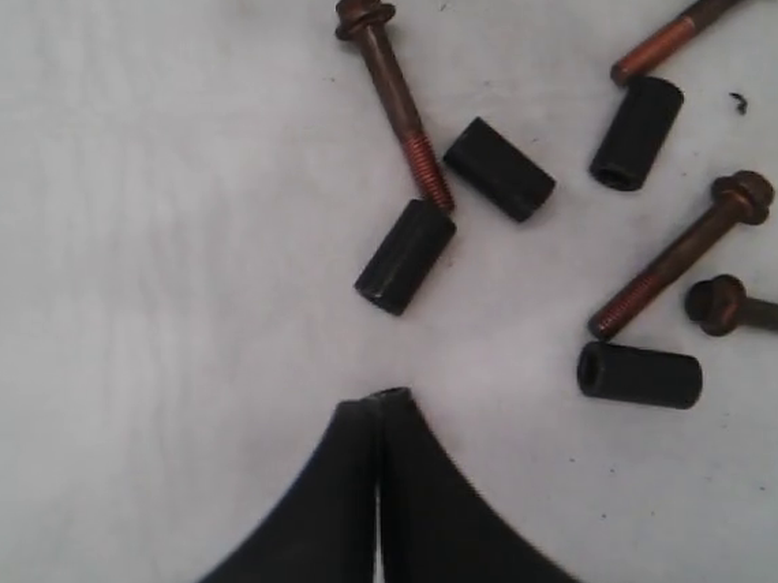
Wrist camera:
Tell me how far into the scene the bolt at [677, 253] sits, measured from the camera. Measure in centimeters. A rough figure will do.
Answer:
22 cm
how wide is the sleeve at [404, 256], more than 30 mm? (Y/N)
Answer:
N
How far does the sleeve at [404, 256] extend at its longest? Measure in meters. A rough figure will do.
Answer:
0.04 m
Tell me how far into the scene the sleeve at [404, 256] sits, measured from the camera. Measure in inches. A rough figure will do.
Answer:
8 in
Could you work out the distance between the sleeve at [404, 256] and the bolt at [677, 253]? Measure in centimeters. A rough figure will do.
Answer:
9 cm
